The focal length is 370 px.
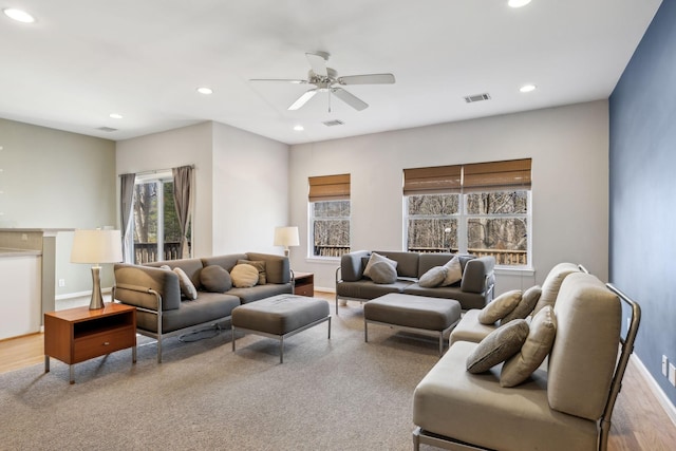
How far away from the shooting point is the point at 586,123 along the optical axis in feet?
16.1

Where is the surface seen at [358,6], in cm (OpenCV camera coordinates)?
(16, -166, 280)

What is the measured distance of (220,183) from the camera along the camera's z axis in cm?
582

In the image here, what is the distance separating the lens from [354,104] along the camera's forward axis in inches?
157

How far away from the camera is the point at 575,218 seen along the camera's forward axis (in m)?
5.00

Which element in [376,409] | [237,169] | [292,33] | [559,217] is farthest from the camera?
[237,169]

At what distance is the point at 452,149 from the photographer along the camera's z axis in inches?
231

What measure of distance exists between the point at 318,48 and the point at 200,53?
45.1 inches

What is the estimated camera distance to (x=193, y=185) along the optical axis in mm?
5902

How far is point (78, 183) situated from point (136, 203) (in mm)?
976

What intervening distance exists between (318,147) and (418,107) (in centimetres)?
253

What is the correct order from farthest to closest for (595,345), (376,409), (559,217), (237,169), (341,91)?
1. (237,169)
2. (559,217)
3. (341,91)
4. (376,409)
5. (595,345)

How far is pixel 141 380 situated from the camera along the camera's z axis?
120 inches

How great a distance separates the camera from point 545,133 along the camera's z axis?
5168 millimetres

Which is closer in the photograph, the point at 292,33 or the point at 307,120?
the point at 292,33

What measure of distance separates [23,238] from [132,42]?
319 centimetres

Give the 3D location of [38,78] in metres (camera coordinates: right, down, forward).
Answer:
(-3.35, -1.64, 4.12)

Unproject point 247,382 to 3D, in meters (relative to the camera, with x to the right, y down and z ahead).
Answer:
(-0.74, 1.29, 3.03)

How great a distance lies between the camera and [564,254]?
200 inches

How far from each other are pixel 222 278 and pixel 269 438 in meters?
2.59

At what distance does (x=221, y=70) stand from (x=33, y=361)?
3.40m

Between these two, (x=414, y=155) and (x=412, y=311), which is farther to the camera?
(x=414, y=155)

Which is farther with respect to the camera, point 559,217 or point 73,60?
point 559,217
